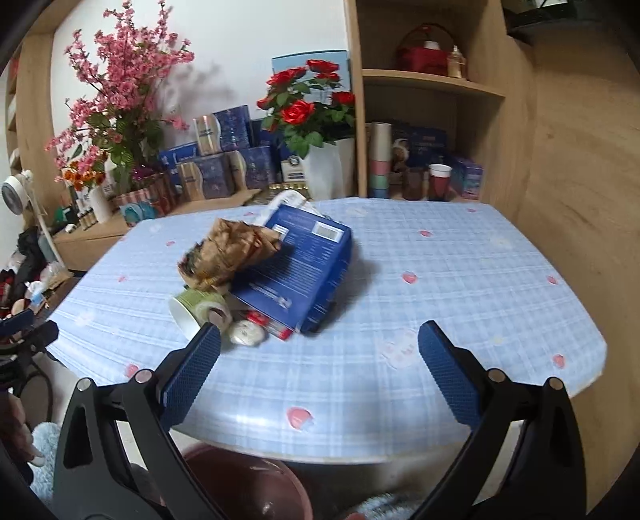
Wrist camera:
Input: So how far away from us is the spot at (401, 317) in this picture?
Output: around 12.5 inches
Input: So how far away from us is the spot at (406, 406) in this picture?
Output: around 8.4 inches
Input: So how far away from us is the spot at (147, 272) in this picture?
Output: around 17.7 inches
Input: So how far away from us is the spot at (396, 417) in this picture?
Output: around 8.1 inches
